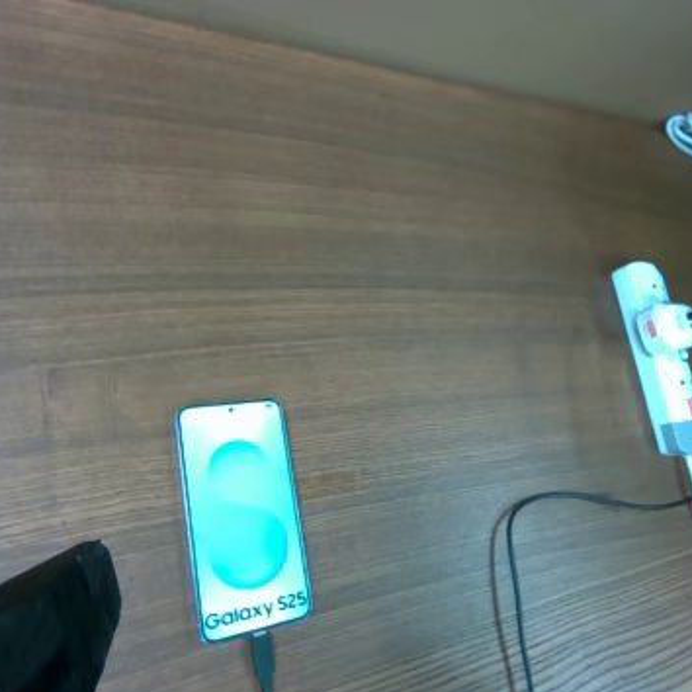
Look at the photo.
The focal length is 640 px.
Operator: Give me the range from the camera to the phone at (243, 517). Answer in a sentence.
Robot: That's 405 millimetres.
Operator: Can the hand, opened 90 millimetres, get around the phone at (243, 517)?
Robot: yes
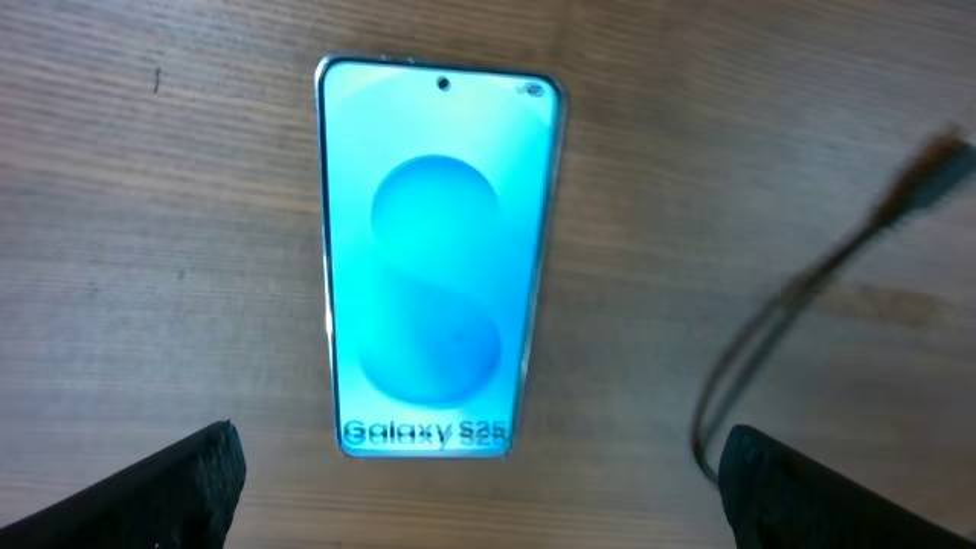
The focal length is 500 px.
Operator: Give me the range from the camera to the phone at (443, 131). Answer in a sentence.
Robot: That's 145 millimetres.
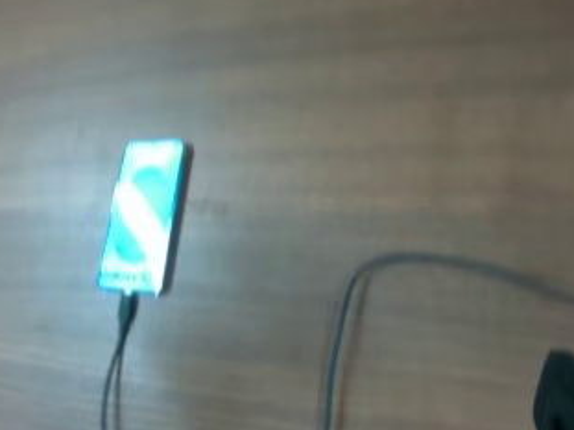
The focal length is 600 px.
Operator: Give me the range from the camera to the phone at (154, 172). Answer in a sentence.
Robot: That's 577 millimetres.
